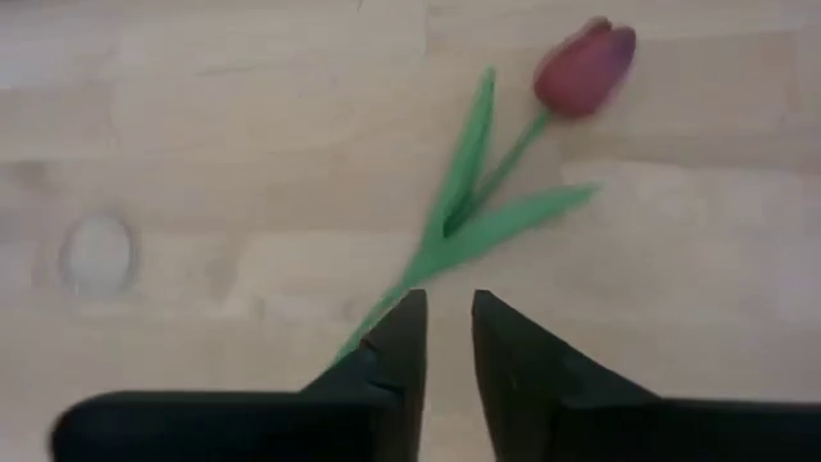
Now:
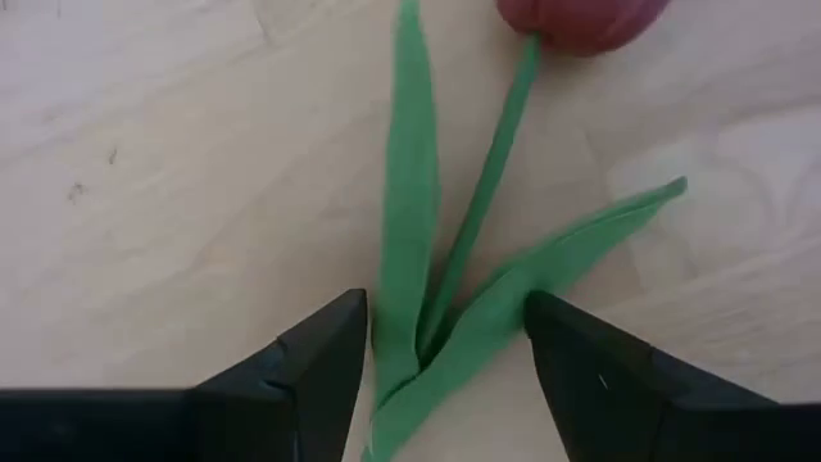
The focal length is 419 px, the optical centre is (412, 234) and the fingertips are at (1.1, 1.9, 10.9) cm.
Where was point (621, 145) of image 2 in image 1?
[579, 155]
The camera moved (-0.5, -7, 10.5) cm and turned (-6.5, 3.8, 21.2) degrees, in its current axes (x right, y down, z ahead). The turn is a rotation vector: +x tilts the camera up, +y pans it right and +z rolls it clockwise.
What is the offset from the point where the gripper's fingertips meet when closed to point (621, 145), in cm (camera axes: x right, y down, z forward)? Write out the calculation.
Match in image 1: (579, 155)
Lens distortion: small
With the camera's turn undone = (579, 155) rotated by (6.5, -3.8, -21.2) degrees = (505, 56)
Disparity in x = 505 - 621 = -116 px
Pixels from centre = 505 - 412 = 93 px
Depth = (focal length · move right - pixels from centre · move ahead) / disparity = (419 · (-0.5) - 93 · 10.5) / (-116) = (-209.5 - 976.5) / (-116) = -1186 / (-116) = 10.2 cm
Right of the camera = (x - centre x) · depth / focal length = (621 - 412) · 10.2 / 419 = 5.1 cm
Down from the camera = (y - centre y) · depth / focal length = (145 - 234) · 10.2 / 419 = -2.2 cm
Offset = (right, down, depth) - fingertips = (5.1, -2.2, 10.2) - (1.1, 1.9, 10.9) = (4.0, -4.1, -0.7) cm
Between the fingers? no
